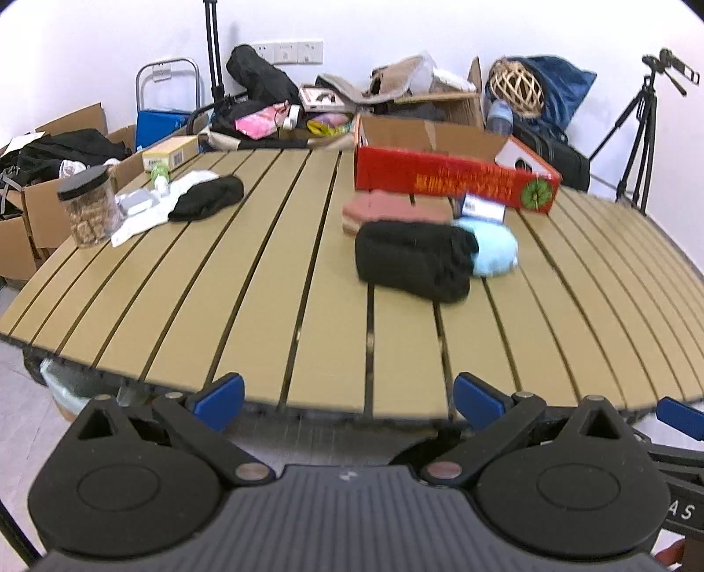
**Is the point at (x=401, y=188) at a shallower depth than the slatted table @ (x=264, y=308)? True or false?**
False

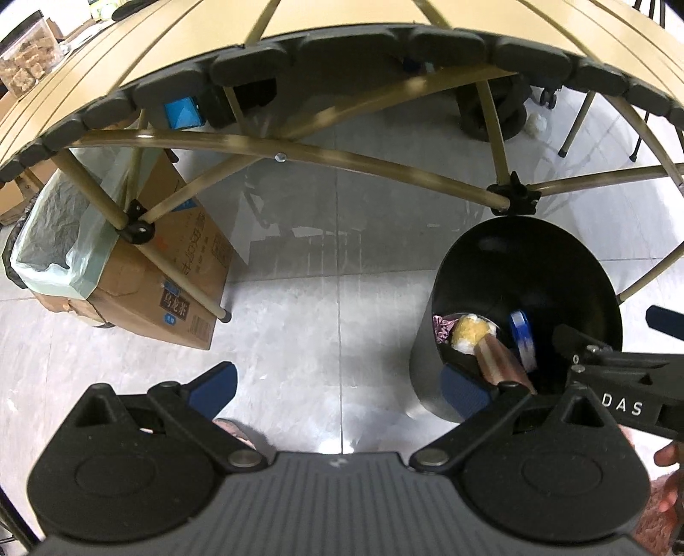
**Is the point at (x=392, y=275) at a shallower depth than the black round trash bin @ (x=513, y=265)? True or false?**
False

